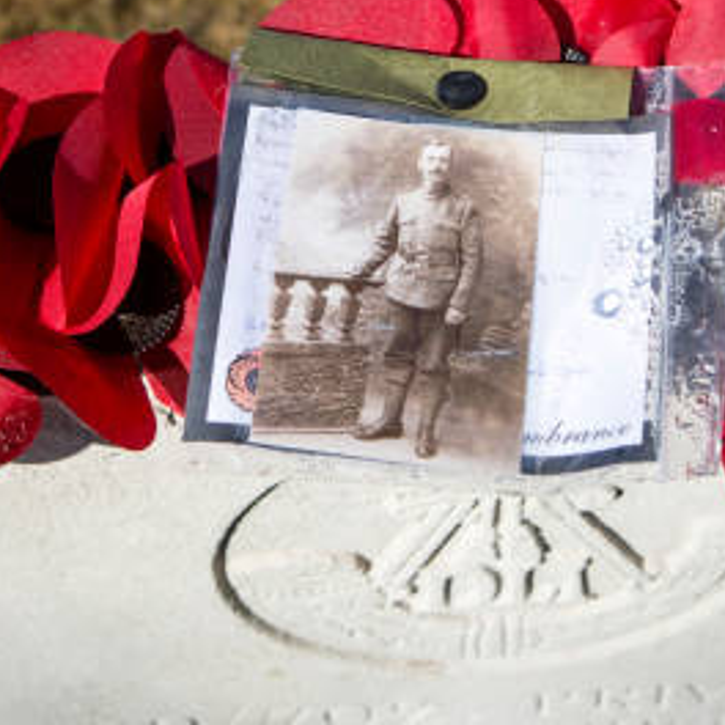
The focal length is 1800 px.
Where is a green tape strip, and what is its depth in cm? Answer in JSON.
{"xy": [429, 72], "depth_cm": 52.3}
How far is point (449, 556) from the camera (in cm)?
65.4
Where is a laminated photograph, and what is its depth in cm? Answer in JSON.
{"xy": [435, 289], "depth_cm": 50.4}
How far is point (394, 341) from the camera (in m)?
0.50
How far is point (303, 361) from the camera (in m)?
0.50
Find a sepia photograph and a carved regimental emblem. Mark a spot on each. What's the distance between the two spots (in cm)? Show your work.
Sepia photograph: pixel (402, 292), depth ≈ 50.3 cm
Carved regimental emblem: pixel (479, 569), depth ≈ 66.0 cm
Difference in the image plane ≈ 11.7 cm
Depth difference = 66.0 − 50.3 = 15.7 cm
Straight-line distance = √(difference in the image plane² + depth difference²) = √(11.7² + 15.7²) = 19.6 cm
